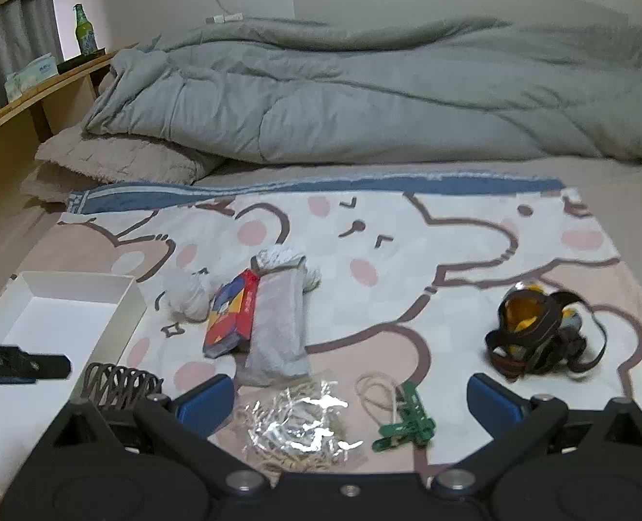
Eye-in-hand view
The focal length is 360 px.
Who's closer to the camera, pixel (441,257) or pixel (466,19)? pixel (441,257)
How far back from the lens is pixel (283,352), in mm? ~329 millimeters
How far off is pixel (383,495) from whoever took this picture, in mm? ~49 millimeters
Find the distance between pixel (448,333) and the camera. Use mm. ~342 millimeters
